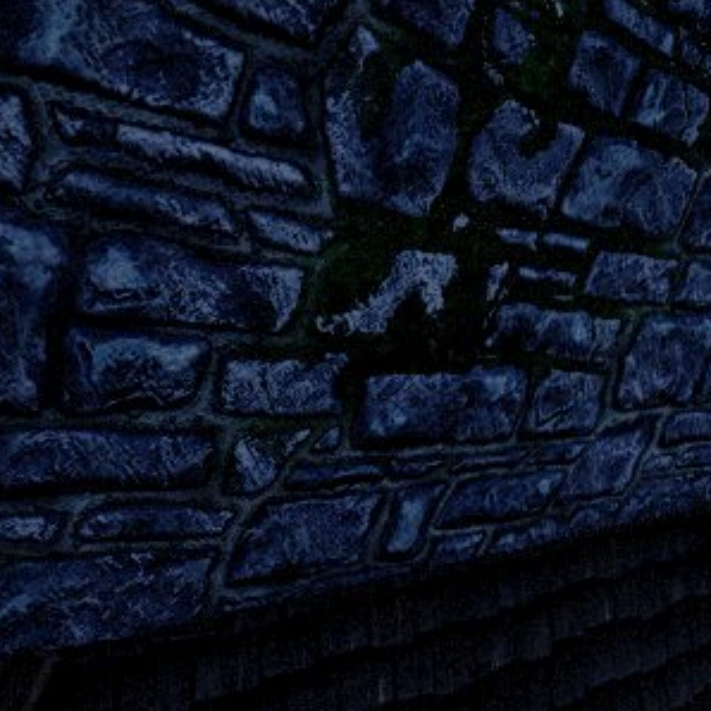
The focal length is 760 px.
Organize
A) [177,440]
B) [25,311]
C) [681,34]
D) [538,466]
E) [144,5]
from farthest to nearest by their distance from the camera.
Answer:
[538,466]
[681,34]
[177,440]
[25,311]
[144,5]

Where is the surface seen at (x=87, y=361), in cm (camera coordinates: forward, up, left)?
(218, 0, 76)

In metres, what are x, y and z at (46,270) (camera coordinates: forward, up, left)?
(1.97, 0.23, 0.80)

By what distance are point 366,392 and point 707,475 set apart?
3.13 meters

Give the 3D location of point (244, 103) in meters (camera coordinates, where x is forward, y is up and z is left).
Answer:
(2.01, 0.70, 0.31)

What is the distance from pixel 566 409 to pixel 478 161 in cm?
156

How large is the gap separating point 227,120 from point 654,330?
2.63 metres

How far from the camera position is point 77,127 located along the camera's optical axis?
5.92 feet

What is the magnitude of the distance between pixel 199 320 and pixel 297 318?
35cm

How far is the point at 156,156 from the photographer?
195cm

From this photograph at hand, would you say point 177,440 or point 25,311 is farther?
point 177,440

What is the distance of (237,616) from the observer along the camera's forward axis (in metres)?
3.13

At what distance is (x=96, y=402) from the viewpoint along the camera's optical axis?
7.44ft

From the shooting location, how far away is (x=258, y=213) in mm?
2221

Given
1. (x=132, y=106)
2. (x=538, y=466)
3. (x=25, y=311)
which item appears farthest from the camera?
(x=538, y=466)

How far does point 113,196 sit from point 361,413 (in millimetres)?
1335

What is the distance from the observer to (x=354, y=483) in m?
3.12

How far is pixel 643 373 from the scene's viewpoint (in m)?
3.97

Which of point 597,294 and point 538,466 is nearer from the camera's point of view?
point 597,294

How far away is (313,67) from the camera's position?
81.1 inches

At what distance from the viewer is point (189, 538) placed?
2772 mm

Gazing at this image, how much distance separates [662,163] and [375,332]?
4.93 ft
